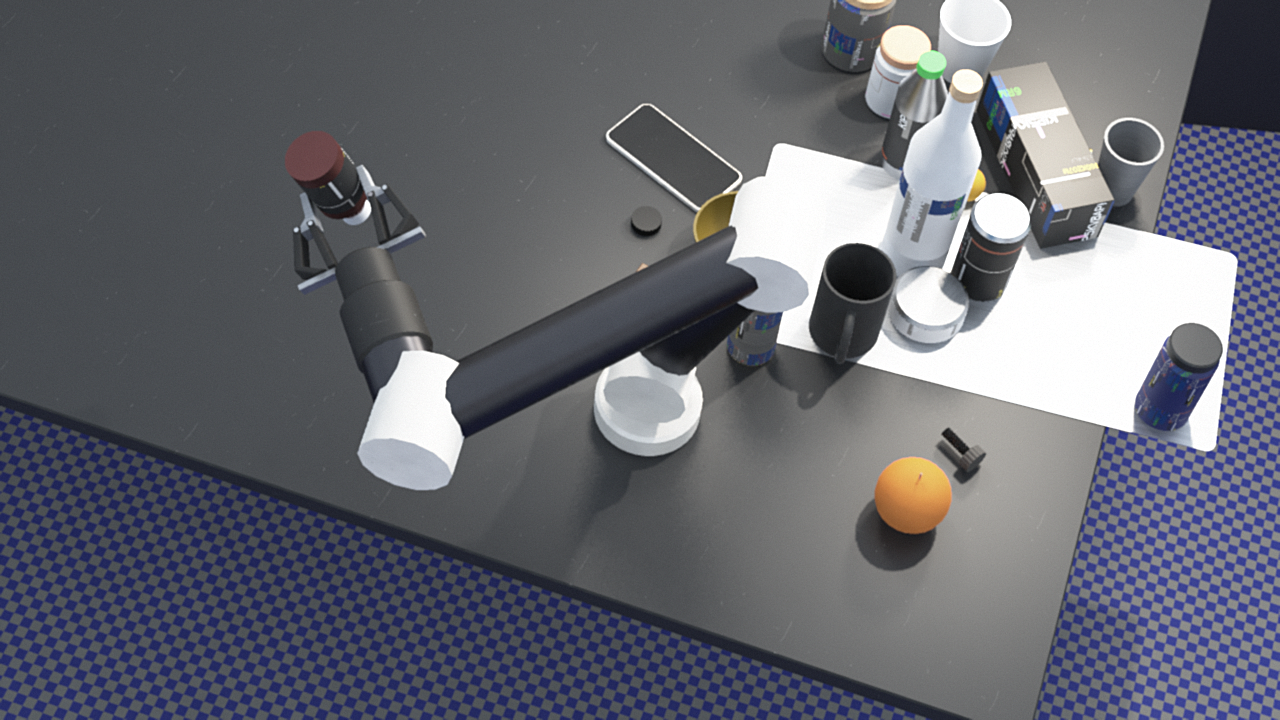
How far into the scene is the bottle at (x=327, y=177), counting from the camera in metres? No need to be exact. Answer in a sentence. By my estimate, the bottle at (x=327, y=177) is 1.9 m from the camera.
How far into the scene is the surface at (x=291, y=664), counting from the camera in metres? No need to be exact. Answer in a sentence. In camera coordinates, the surface at (x=291, y=664) has a depth of 2.7 m.
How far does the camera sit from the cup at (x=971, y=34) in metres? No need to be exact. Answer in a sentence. The cup at (x=971, y=34) has a depth from the camera of 2.5 m.
